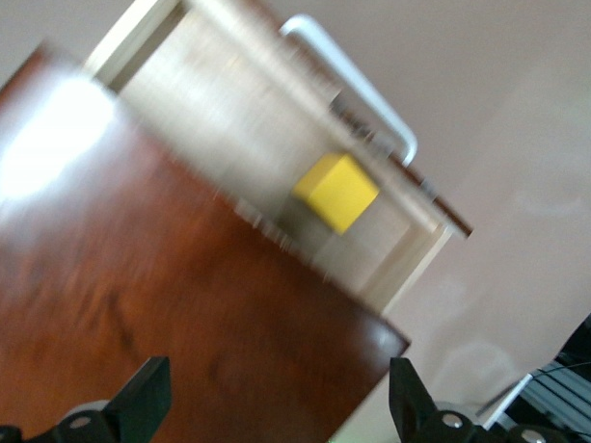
Query: How far is point (167, 119) located from the block at (335, 190), in millimetres? Just the number.
Result: 156
Query: Estimate depth: the block at (335, 190). Use millimetres. Just the number.
Result: 330
Query: What's the z-distance of point (167, 119) from the camera, in millimetres? Just the number.
Result: 318
Query: Which is closer to where the photo was taken from, point (67, 319) or point (434, 90)?
Result: point (67, 319)
Query: Find the distance between point (477, 279) and the camera. Use millimetres. Just the number.
Result: 606
Query: How far does point (289, 253) lie from the point of view of this shot, in millimetres? Just the number.
Result: 281
Query: Which object, point (277, 124) or point (577, 290), has more distance to the camera?
Result: point (577, 290)
